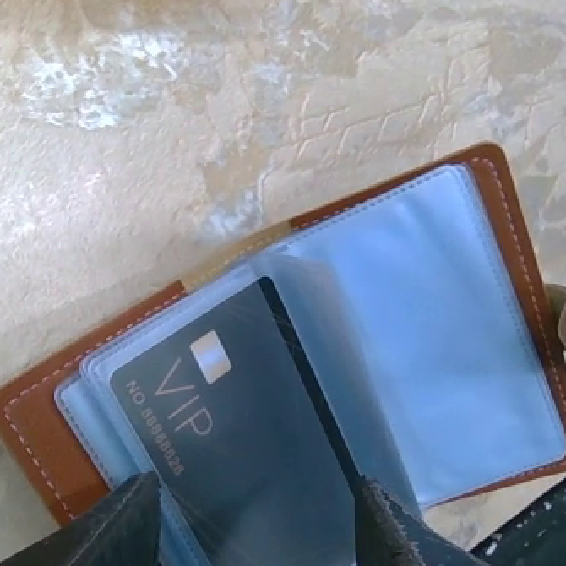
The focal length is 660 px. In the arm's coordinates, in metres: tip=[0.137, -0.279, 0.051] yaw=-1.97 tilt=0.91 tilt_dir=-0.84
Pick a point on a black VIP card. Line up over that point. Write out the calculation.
Black VIP card: at (230, 453)
Spot straight below the gripper: (226, 479)
Error right in the picture ≈ 0.002 m
Error up in the picture ≈ 0.006 m
Picture right, in the arm's axes = (cos(yaw), sin(yaw)) = (cos(-1.97), sin(-1.97)) = (-0.389, -0.921)
Picture up, in the arm's axes = (-sin(yaw), cos(yaw)) = (0.921, -0.389)
Move = error right * picture right + error up * picture up = 0.002 * (-0.389, -0.921) + 0.006 * (0.921, -0.389) = (0.005, -0.004) m
New position = tip + move = (0.137, -0.279) + (0.005, -0.004) = (0.142, -0.283) m
Distance to move = sqrt(0.005^2 + (-0.004)^2) = 0.006 m
Lined up before the move (within 0.02 m)? 0.006 < 0.02, so yes
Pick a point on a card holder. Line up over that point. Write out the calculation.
Card holder: at (450, 326)
Spot straight below the gripper: (226, 479)
Error right in the picture ≈ 0.061 m
Error up in the picture ≈ 0.039 m
Picture right, in the arm's axes = (cos(yaw), sin(yaw)) = (cos(-1.97), sin(-1.97)) = (-0.389, -0.921)
Picture up, in the arm's axes = (-sin(yaw), cos(yaw)) = (0.921, -0.389)
Move = error right * picture right + error up * picture up = 0.061 * (-0.389, -0.921) + 0.039 * (0.921, -0.389) = (0.012, -0.071) m
New position = tip + move = (0.137, -0.279) + (0.012, -0.071) = (0.149, -0.350) m
Distance to move = sqrt(0.012^2 + (-0.071)^2) = 0.072 m
Lined up before the move (within 0.02 m)? 0.072 >= 0.02, so no
